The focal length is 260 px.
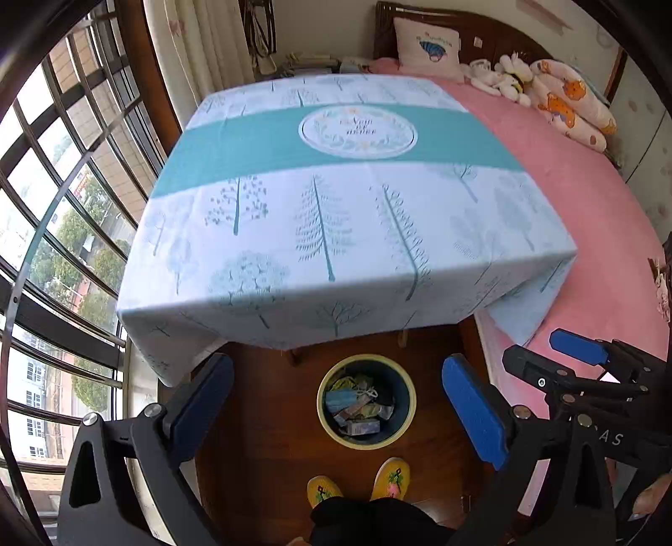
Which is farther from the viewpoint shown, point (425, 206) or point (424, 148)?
point (424, 148)

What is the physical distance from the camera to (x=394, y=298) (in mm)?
288

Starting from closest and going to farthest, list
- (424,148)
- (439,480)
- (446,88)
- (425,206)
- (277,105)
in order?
(425,206)
(424,148)
(277,105)
(439,480)
(446,88)

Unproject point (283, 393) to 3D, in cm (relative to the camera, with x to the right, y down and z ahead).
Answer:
(-17.3, 37.2, 81.0)

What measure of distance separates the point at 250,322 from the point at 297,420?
632 millimetres

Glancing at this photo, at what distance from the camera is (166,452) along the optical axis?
0.166 feet

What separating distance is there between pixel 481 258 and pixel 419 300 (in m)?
0.09

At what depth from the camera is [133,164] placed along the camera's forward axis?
575 millimetres

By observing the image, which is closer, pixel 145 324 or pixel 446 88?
pixel 145 324

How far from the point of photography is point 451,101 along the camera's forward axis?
488 mm

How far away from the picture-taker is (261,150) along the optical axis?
35.7cm

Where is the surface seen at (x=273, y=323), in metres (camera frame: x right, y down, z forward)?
(-0.072, 0.046, 0.296)

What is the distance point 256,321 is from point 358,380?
1.786 feet

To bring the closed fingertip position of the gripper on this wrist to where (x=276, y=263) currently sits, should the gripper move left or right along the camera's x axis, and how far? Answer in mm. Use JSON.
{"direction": "left", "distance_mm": 59}

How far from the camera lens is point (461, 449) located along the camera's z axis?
698mm

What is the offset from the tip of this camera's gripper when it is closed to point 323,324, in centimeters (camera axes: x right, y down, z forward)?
(-1.4, 1.5, 19.0)

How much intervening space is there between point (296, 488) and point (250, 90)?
1.20 metres

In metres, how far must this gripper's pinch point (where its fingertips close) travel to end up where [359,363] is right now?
0.56

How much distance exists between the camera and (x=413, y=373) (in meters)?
0.83

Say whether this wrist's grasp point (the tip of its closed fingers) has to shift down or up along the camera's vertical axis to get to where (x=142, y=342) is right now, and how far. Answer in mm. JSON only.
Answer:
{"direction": "down", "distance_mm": 46}

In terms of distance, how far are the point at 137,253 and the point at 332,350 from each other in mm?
712

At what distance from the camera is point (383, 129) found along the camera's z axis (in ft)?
1.26

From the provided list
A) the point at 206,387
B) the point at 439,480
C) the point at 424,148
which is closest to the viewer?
the point at 206,387

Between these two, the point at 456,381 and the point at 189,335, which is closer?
the point at 456,381

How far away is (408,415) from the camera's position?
56.3cm

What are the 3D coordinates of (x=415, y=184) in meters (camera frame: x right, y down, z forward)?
(0.107, -0.133, 0.316)

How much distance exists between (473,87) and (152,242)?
1.56 meters
